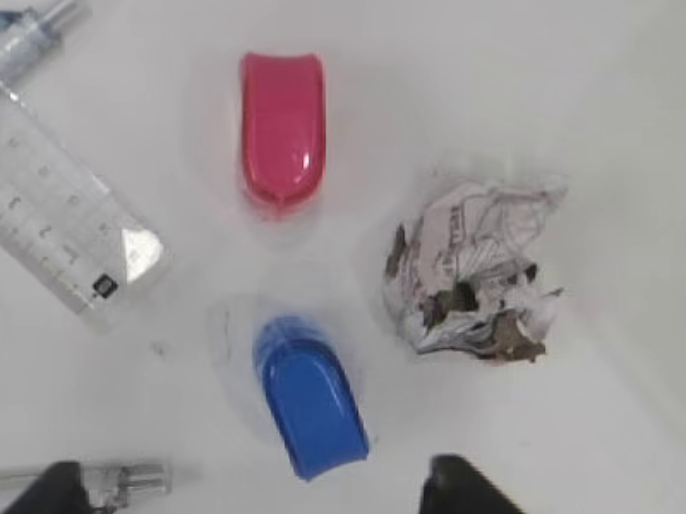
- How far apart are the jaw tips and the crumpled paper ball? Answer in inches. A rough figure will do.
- 4 in
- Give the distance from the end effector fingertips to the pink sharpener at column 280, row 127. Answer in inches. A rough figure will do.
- 4 in
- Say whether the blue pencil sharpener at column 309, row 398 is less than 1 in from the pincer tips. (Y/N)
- N
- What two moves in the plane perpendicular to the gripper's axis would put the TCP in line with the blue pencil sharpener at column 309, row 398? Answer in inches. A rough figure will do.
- right 1 in, then down 1 in
